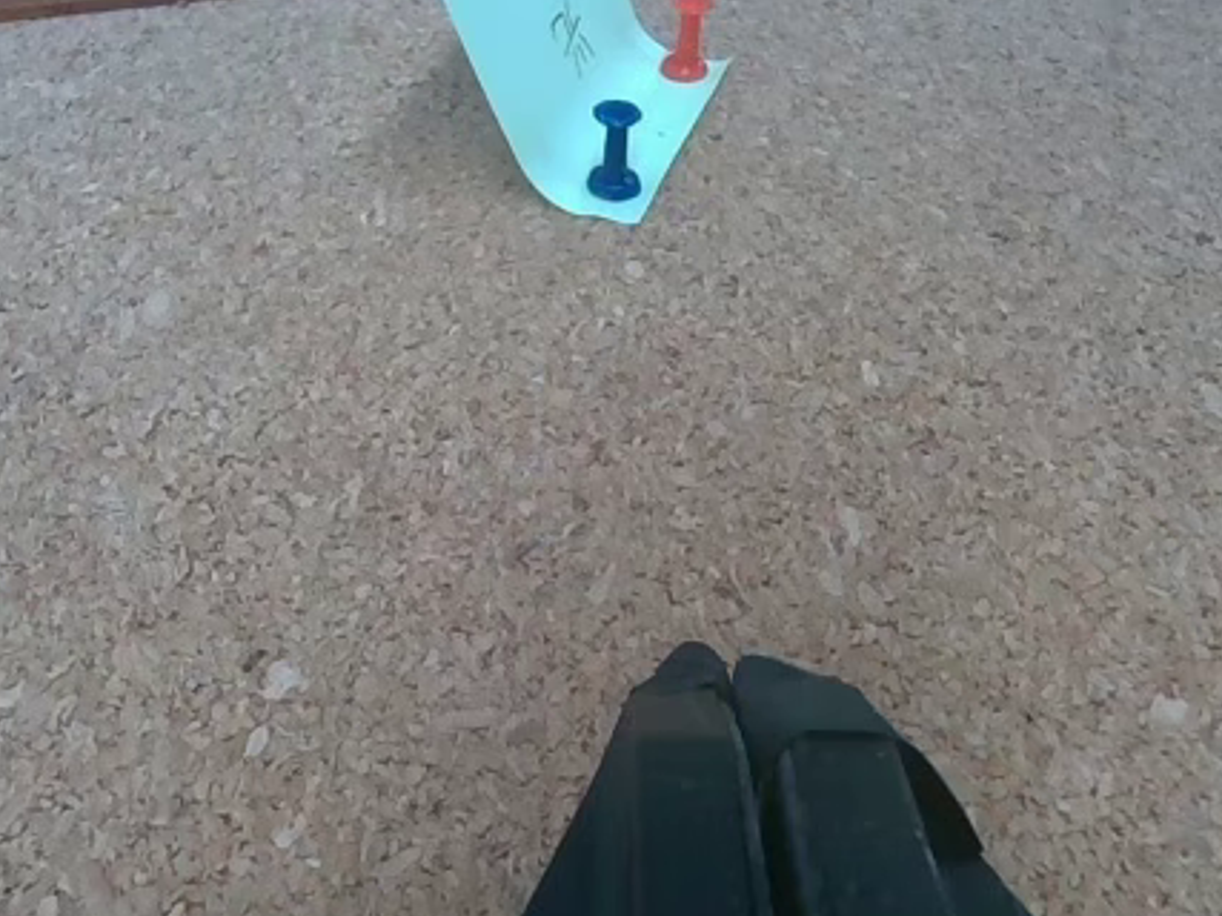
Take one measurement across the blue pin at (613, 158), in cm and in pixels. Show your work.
Physical span ≈ 1.3 cm
Opposite edges: (613, 101), (613, 201)
Span in the image = 201 - 101 = 100 px
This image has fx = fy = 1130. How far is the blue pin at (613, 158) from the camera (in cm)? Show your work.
Distance from the camera = focal length × physical span / span in the image = 1130 × 1.3 / 100 = 14.7 cm
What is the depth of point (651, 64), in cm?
18.4
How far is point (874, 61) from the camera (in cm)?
18.5
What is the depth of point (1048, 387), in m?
0.133
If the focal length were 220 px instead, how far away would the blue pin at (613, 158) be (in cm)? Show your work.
Distance from the camera = focal length × physical span / span in the image = 220 × 1.3 / 100 = 2.9 cm
